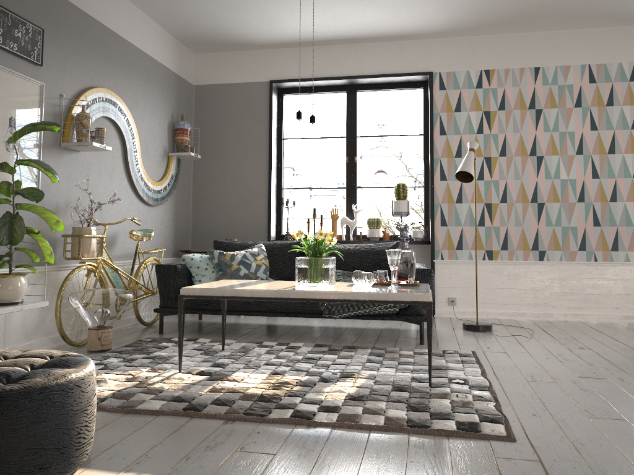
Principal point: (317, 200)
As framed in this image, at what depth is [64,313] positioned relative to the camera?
4.13 m

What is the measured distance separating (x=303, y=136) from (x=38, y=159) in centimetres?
3468

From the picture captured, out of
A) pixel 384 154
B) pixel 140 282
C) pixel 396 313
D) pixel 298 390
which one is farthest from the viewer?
pixel 384 154

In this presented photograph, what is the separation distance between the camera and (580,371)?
3.35 m

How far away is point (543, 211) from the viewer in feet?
18.5

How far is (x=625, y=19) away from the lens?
5.43 metres

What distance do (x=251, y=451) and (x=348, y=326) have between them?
3.08m

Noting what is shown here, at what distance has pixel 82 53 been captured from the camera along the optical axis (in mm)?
4387

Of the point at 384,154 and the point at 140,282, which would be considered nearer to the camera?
the point at 140,282

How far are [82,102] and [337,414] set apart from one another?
3208mm

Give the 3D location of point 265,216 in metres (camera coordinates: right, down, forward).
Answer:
(-0.59, 0.18, 6.20)

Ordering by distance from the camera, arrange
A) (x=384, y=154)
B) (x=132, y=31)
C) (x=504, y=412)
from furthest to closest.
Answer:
(x=384, y=154) > (x=132, y=31) > (x=504, y=412)

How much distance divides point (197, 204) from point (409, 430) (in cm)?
457

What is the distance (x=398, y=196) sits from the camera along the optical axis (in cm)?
591

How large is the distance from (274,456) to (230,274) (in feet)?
9.00

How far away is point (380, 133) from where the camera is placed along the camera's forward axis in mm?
37201

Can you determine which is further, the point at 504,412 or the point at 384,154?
the point at 384,154

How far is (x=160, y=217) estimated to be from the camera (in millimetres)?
5641

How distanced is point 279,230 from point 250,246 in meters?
1.27

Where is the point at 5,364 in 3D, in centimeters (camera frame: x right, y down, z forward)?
(-110, 58, 193)

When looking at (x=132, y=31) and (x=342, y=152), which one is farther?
(x=342, y=152)

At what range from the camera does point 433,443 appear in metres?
2.14

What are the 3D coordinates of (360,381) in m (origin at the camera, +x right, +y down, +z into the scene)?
(0.24, 0.99, 2.98)
